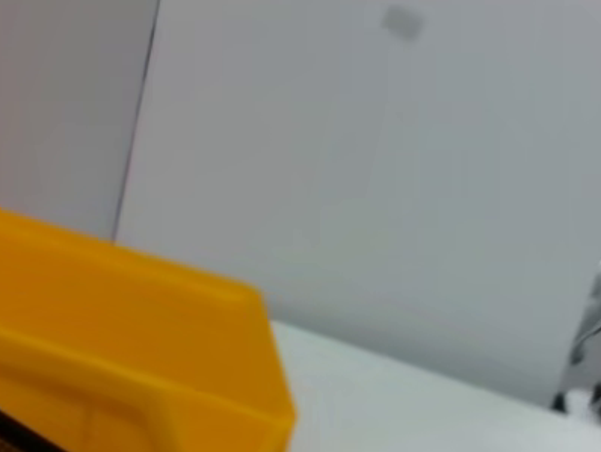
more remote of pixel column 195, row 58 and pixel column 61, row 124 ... pixel column 195, row 58
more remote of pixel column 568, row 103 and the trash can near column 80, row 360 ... pixel column 568, row 103
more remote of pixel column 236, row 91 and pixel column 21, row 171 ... pixel column 236, row 91
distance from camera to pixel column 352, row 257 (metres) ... 0.78
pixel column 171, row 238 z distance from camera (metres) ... 0.80
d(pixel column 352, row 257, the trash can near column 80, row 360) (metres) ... 0.47
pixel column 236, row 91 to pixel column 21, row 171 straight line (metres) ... 0.21
